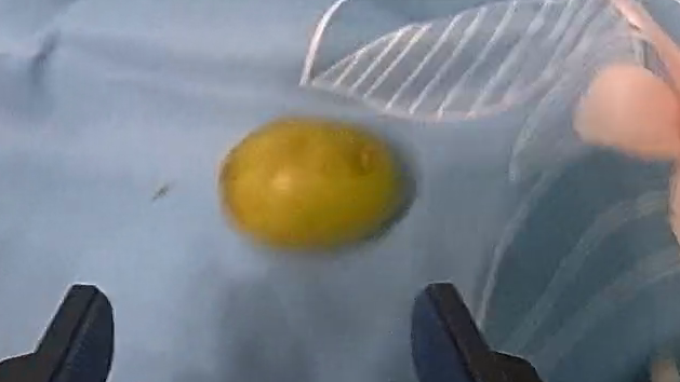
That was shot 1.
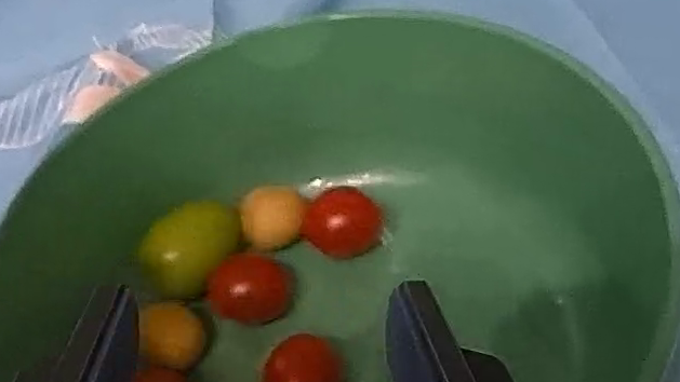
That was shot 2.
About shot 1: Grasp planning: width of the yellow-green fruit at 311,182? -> 3.4 cm
